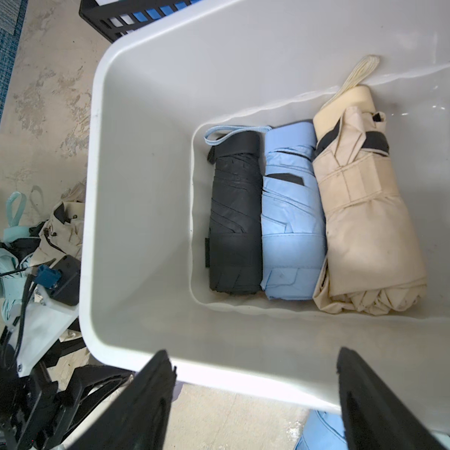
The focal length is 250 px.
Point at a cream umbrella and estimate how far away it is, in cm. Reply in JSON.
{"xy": [366, 218], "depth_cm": 19.6}
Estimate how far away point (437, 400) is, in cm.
11.3
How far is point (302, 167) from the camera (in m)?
0.240
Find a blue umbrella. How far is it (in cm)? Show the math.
Position in the image: (293, 218)
Edges: (293, 300), (294, 123)
Apparent size = √((294 − 293)² + (300 − 123)²) = 177 px
Actual size ≈ 15.9 cm
Depth = focal length × actual size ÷ apparent size = 250 × 15.9 ÷ 177 = 22.5 cm
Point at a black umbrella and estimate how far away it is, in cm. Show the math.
Position in the image: (234, 218)
Edges: (234, 294), (235, 134)
Apparent size = √((235 − 234)² + (294 − 134)²) = 160 px
Actual size ≈ 15.8 cm
Depth = focal length × actual size ÷ apparent size = 250 × 15.8 ÷ 160 = 24.7 cm
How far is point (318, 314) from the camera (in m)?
0.212
